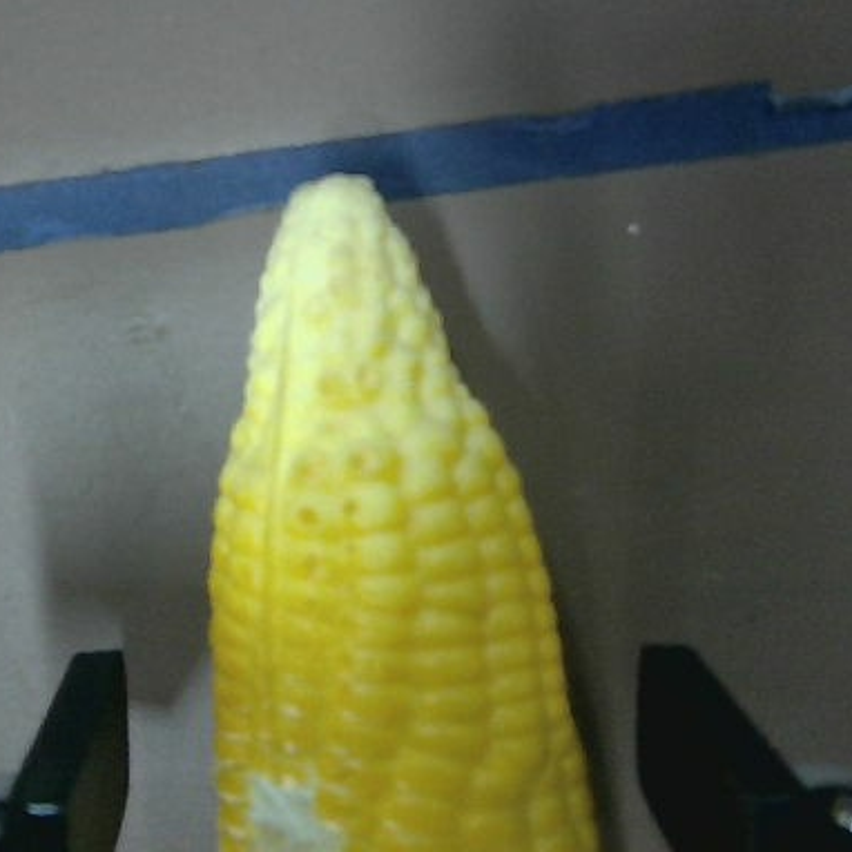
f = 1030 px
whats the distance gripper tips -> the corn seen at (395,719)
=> Looks like 4.3 centimeters.
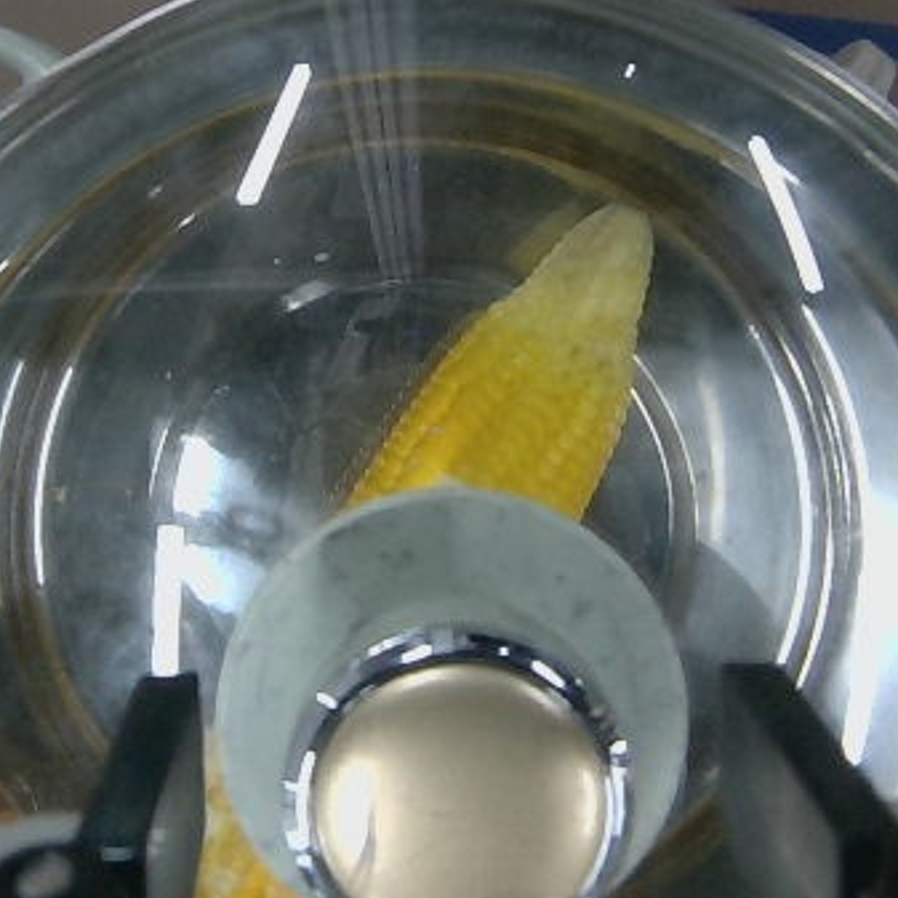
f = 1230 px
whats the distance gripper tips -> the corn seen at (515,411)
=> Looks like 10.0 centimeters.
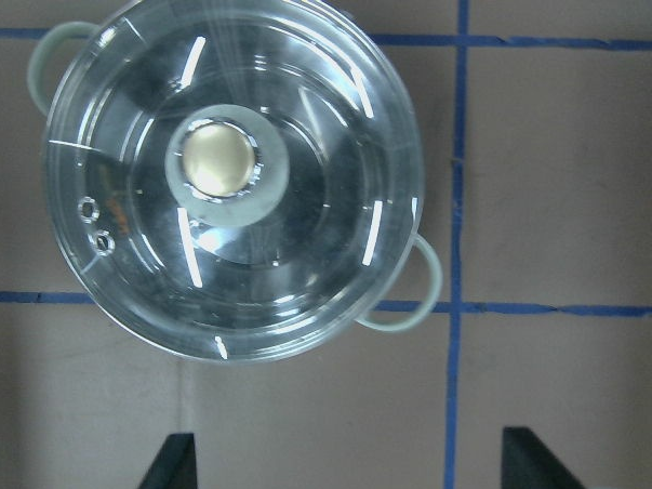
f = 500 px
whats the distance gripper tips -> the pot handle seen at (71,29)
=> Looks like 38.6 centimeters.
